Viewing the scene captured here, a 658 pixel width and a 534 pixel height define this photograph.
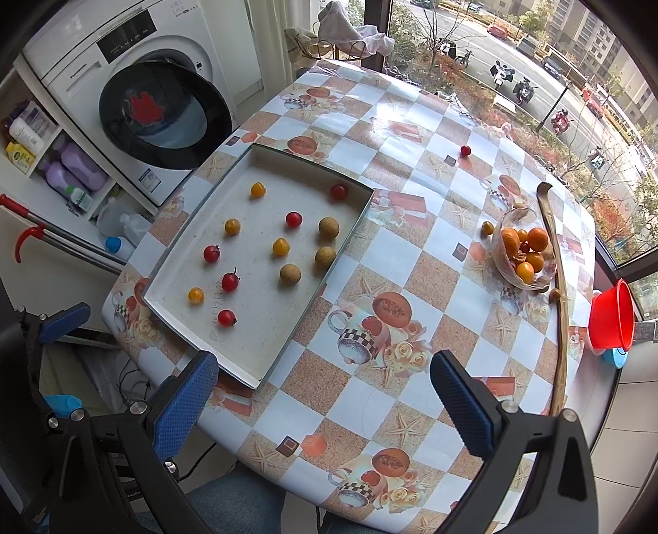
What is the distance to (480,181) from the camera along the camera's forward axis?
37.2 cm

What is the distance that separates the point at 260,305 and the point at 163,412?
0.244 m

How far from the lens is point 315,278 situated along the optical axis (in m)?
0.317

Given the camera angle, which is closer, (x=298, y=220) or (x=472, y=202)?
(x=298, y=220)

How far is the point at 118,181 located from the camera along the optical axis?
2.317 feet

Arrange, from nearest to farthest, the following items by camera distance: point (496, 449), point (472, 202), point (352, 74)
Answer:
point (496, 449) → point (472, 202) → point (352, 74)

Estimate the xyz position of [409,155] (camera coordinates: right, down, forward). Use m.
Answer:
(0.135, -0.187, 0.383)

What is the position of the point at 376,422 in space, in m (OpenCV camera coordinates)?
(0.059, 0.188, 0.263)

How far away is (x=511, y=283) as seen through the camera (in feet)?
1.037

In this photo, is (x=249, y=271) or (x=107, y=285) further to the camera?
(x=107, y=285)

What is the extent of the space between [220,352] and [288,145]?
33.8 centimetres

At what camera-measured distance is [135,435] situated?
0.049 metres

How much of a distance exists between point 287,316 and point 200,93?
1.981 feet

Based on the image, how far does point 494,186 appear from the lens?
0.370 meters

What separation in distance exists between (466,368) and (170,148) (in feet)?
3.329

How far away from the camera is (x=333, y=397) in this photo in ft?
0.900

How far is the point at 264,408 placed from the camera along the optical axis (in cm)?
26.7
